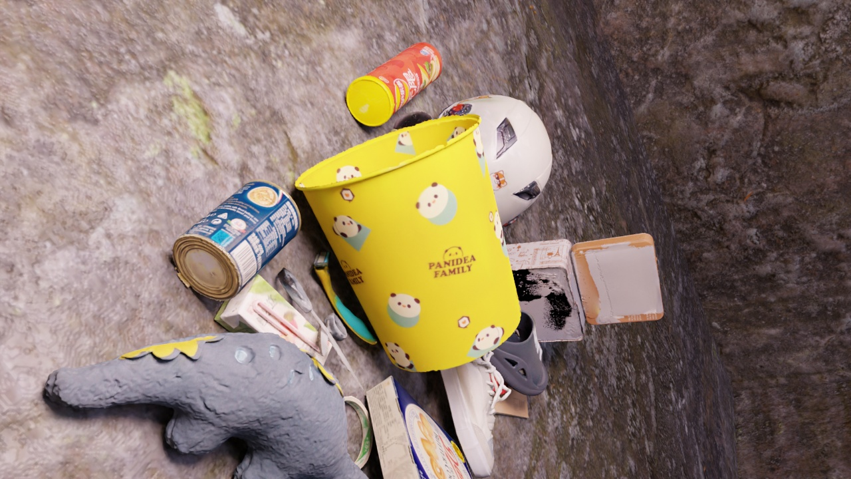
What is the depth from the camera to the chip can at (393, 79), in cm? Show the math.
Opposite edges: (350, 113), (441, 56)
True size across the line of sight ≈ 16.4 cm
Apparent size = √((441 − 350)² + (113 − 56)²) = 107 px
Focal length ≈ 610 px
Distance from the camera = focal length × true size ÷ apparent size = 610 × 16.4 ÷ 107 = 93.5 cm
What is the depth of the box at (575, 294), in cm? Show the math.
Opposite edges: (515, 285), (660, 285)
True size across the line of sight ≈ 24.8 cm
Apparent size = 660 − 515 = 145 px
Distance from the camera = focal length × true size ÷ apparent size = 610 × 24.8 ÷ 145 = 104.3 cm
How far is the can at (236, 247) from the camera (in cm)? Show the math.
Opposite edges: (186, 286), (285, 191)
True size across the line of sight ≈ 13.5 cm
Apparent size = √((285 − 186)² + (286 − 191)²) = 137 px
Distance from the camera = focal length × true size ÷ apparent size = 610 × 13.5 ÷ 137 = 60.1 cm
